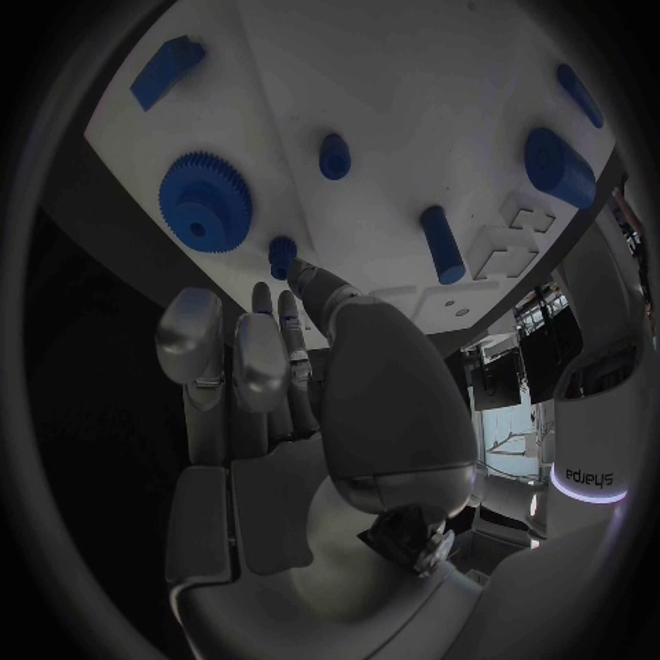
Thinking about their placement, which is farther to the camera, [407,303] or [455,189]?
[407,303]

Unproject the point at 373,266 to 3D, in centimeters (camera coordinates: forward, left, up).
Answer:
(16.5, -4.4, 4.8)

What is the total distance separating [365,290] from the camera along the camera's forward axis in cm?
20.0

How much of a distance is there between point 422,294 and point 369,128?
0.593 feet

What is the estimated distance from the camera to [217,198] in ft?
0.27

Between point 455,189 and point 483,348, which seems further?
point 483,348

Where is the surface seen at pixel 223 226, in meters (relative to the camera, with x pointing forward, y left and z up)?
(0.093, 0.061, 0.049)

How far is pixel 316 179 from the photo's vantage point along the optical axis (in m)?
0.08

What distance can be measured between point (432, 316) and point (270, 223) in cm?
24.5

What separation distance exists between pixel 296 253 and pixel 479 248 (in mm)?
161

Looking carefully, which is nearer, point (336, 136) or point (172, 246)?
point (336, 136)

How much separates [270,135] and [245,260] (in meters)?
0.09

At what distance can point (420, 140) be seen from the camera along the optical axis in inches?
2.46

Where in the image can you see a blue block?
[168,69]

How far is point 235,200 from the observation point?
8.8 cm

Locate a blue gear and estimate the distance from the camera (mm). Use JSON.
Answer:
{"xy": [204, 200], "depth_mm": 78}

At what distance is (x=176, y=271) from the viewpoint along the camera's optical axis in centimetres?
15.1

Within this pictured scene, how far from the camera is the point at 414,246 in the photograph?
124mm

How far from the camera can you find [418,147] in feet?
0.21

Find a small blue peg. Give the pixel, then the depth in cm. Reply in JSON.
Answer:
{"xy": [282, 255], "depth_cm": 12.7}
